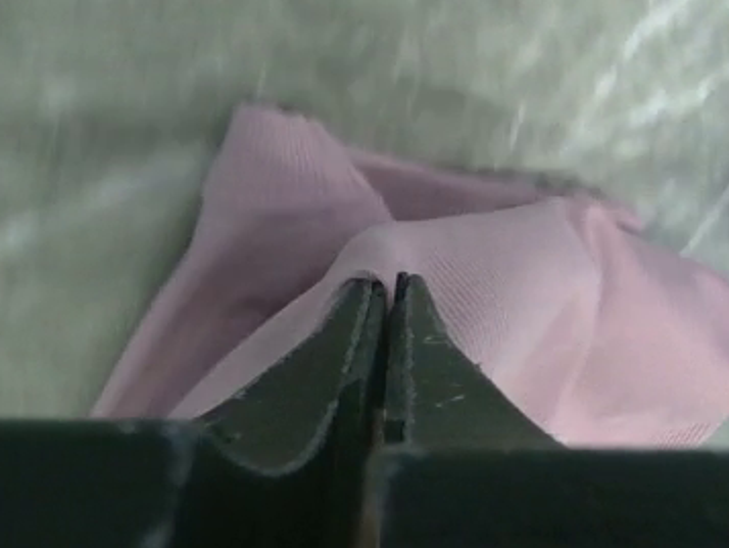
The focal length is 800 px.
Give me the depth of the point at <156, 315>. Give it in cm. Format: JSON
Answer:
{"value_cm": 21.2}
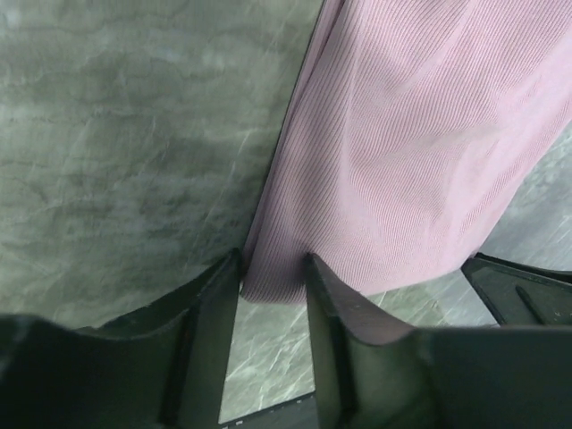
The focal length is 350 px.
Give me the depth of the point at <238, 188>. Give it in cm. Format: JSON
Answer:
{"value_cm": 13.4}
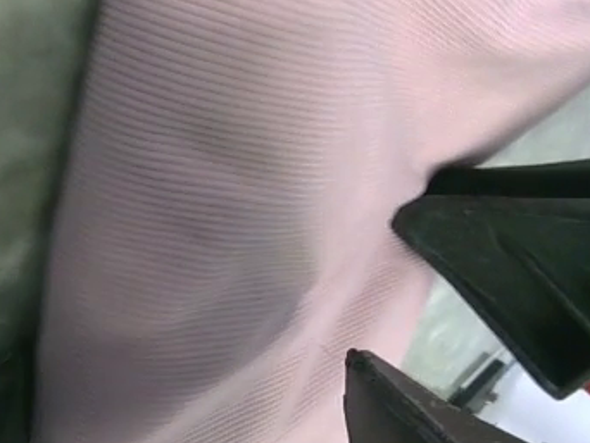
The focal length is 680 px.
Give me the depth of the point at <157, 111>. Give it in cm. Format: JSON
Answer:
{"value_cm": 12.0}
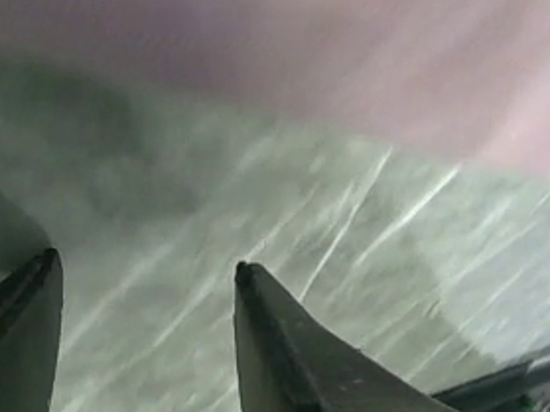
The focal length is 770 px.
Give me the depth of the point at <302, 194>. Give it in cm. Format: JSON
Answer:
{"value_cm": 18.8}
